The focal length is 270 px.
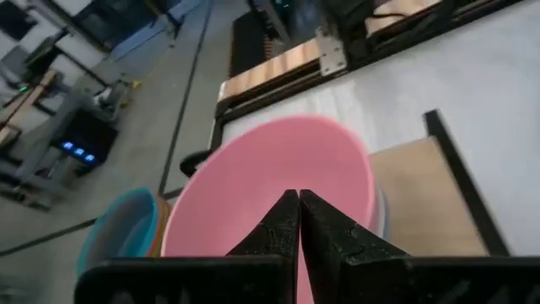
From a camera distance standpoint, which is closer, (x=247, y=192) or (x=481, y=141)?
(x=247, y=192)

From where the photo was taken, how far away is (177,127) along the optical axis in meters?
2.50

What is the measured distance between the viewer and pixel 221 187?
23.3 centimetres

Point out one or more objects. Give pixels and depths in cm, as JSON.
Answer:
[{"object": "cyan bowl", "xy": [118, 232], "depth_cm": 34.5}, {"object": "pink bowl", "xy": [252, 182], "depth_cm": 23.9}]

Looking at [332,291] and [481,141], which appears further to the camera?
[481,141]

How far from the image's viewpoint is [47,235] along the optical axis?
2.61 metres

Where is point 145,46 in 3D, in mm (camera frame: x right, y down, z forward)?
(-2122, -1819, 4532)

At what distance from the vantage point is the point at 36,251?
2551mm

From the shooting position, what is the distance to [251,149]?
0.24 metres

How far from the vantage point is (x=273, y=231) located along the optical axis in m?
0.07

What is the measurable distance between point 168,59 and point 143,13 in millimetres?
1177

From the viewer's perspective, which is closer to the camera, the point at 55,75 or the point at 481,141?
the point at 481,141

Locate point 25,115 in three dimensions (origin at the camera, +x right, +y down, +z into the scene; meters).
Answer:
(-2.360, -0.380, 2.584)

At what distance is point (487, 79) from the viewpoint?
1.389 feet

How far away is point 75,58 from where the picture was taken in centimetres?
369.4

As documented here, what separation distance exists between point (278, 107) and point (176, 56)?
134.62 inches

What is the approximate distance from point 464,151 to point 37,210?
399.1 cm

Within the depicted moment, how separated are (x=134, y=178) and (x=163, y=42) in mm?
2698
